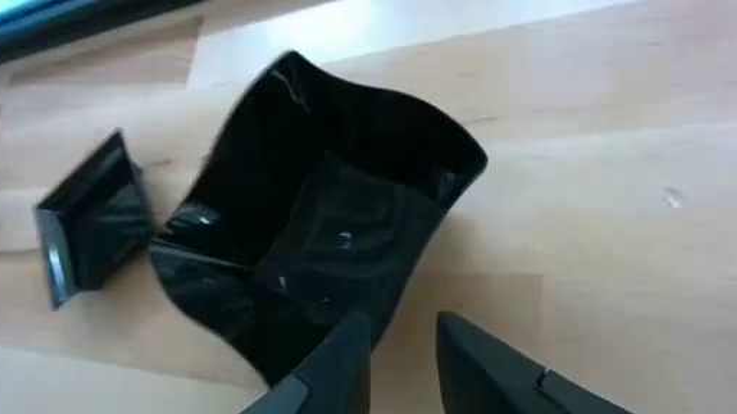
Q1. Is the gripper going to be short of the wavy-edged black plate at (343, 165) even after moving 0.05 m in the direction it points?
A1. Yes

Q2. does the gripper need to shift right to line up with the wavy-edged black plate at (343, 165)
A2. No

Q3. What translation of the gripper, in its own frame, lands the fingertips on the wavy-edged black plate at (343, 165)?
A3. Left: 0.020 m, up: 0.027 m, forward: 0.075 m

